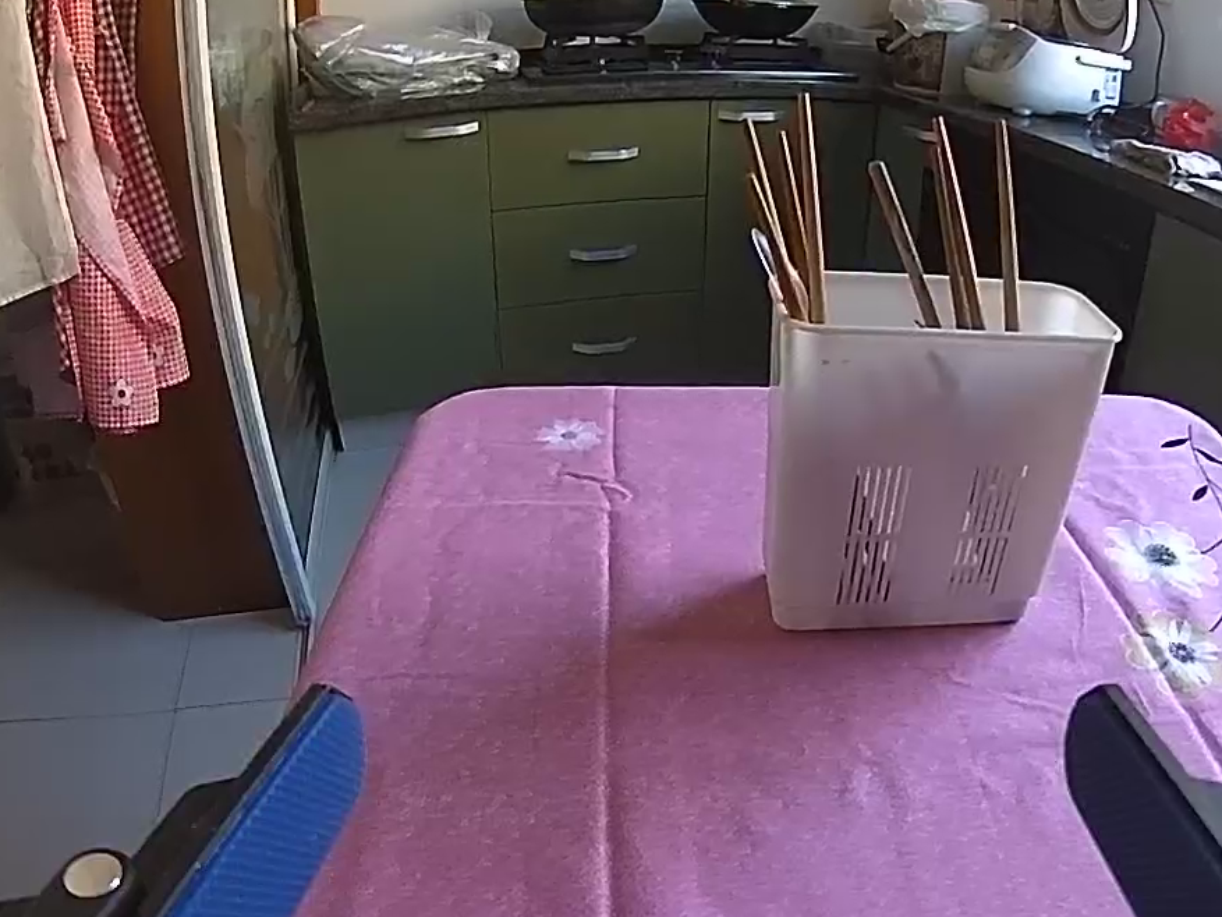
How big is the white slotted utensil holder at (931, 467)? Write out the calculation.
Physical size ≈ 16.7 cm
Edges: (932, 627), (948, 274)
Apparent size = √((948 - 932)² + (627 - 274)²) = 353 px
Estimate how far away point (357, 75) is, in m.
1.527
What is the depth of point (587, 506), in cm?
48.9
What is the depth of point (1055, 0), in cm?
179.2
